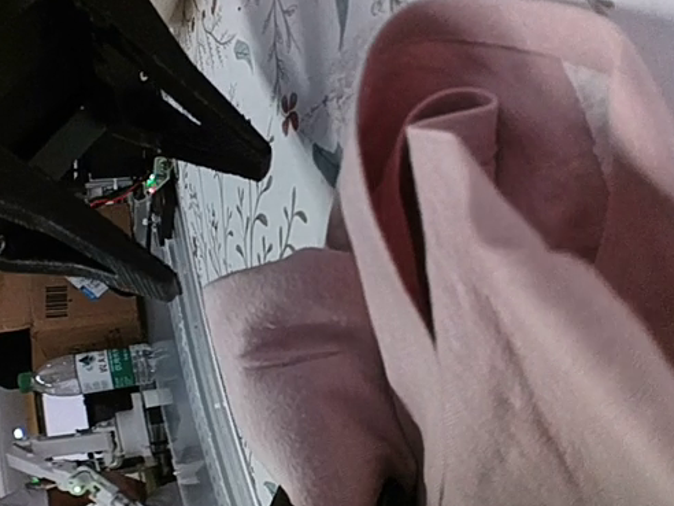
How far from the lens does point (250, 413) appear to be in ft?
0.28

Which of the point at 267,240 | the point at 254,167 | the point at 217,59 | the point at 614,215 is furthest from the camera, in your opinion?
the point at 217,59

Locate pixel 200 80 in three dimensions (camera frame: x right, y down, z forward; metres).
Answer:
(-0.036, -0.045, 0.113)

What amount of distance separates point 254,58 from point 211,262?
0.12 metres

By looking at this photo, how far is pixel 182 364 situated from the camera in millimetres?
375

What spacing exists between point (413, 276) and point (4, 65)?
119 millimetres

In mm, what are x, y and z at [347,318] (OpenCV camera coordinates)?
(2, 13, 90)

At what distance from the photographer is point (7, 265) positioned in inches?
4.71

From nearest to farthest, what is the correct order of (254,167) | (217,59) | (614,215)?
(614,215), (254,167), (217,59)

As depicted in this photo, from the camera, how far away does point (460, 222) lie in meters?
0.05

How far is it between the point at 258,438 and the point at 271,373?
13mm

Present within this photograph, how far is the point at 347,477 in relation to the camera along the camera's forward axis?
0.248 ft

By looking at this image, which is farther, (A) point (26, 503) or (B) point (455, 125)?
(A) point (26, 503)

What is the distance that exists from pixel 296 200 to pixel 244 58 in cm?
7.9

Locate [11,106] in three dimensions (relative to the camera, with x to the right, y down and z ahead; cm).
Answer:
(-10.0, -4.6, 11.5)

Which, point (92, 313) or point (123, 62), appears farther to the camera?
point (92, 313)

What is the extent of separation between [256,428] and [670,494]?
7.0 cm

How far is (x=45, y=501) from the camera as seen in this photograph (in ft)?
2.91

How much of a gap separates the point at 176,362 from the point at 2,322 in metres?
0.43

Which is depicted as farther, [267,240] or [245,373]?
[267,240]

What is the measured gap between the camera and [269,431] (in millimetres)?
81

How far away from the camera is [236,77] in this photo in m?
0.19

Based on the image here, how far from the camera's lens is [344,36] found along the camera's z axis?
0.11 metres
